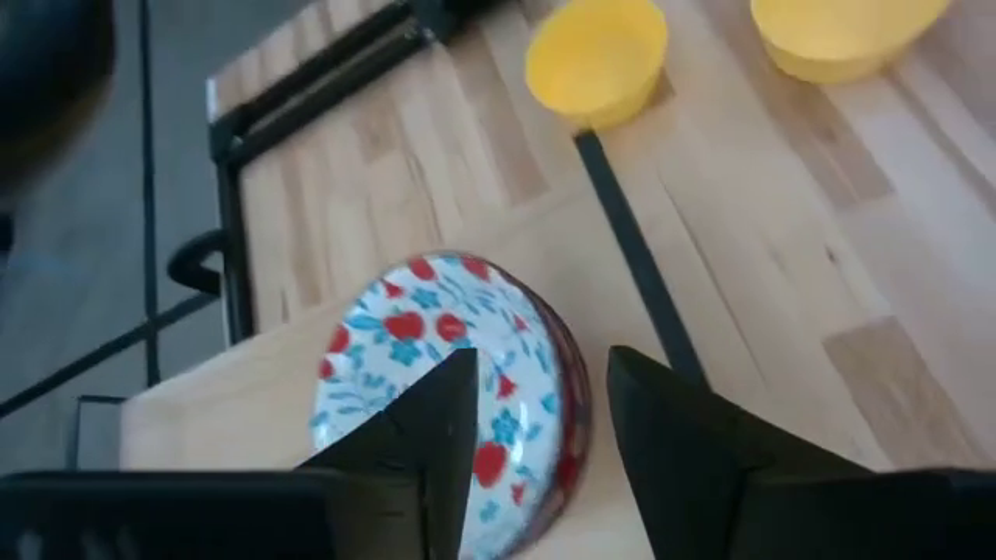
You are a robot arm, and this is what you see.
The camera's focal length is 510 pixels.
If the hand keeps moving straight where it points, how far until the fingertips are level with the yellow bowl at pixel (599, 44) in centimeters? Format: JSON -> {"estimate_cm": 39.0}
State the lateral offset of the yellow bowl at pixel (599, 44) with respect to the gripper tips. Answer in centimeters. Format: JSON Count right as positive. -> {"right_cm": 7.5}
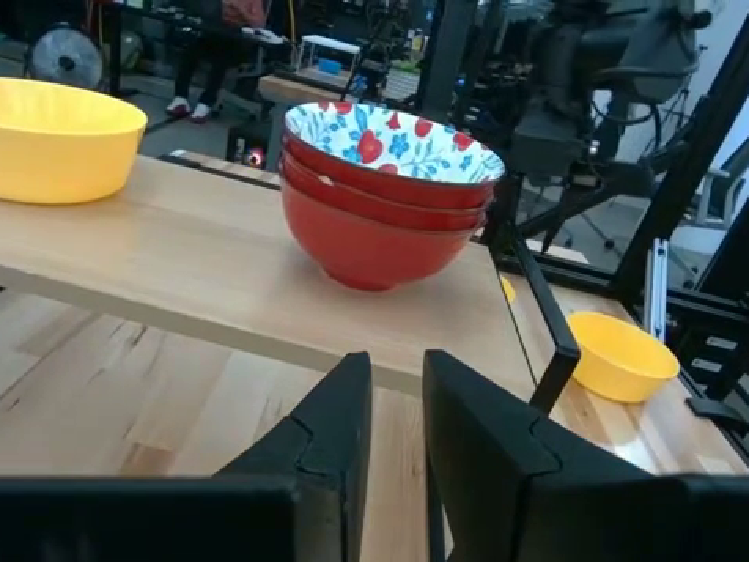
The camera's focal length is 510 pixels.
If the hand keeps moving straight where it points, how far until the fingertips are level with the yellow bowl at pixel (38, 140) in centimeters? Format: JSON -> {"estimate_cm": 17.5}
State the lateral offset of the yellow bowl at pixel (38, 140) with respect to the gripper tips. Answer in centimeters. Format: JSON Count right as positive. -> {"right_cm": -17.5}
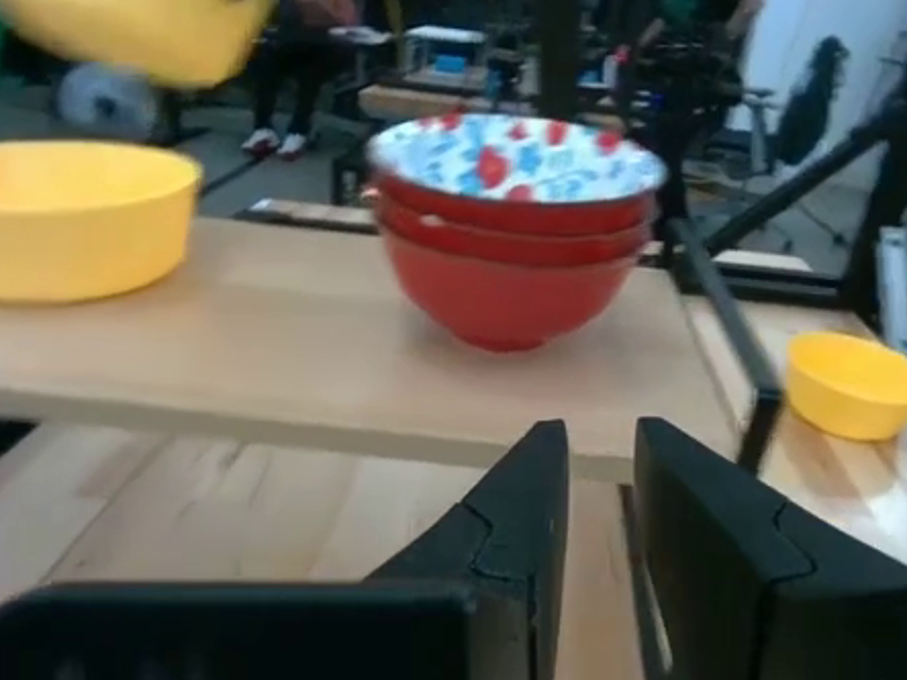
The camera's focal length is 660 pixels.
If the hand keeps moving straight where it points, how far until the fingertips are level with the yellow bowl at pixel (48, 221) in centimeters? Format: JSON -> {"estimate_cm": 16.0}
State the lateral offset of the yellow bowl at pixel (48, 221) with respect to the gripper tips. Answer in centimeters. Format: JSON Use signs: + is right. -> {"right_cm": -20.7}
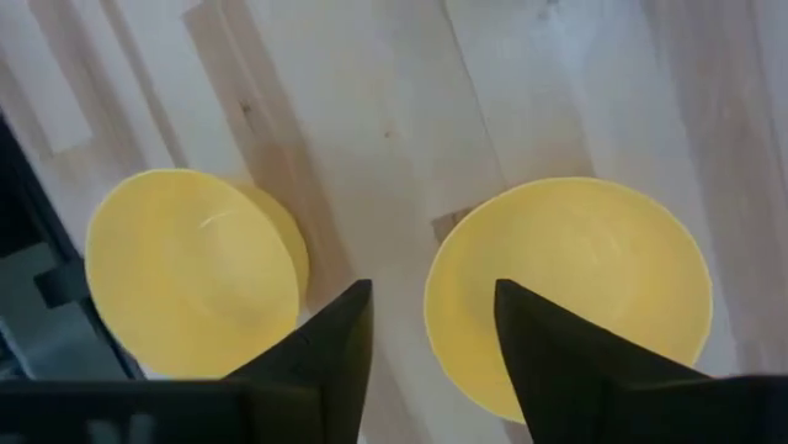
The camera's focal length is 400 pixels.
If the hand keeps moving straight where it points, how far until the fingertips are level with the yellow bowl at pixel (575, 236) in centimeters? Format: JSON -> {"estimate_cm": 9.2}
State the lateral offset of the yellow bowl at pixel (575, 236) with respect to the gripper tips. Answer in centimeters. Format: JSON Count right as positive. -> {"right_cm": 8.2}
